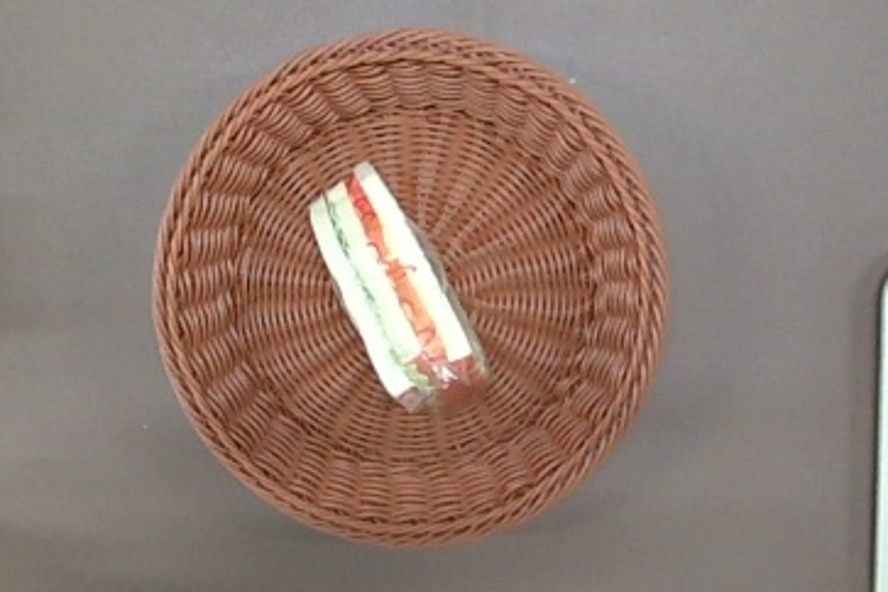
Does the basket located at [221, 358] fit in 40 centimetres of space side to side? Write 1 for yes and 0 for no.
1

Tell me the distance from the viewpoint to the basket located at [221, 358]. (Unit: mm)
Approximately 574 millimetres.

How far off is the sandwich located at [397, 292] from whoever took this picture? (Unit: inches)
Roughly 19.4 inches.

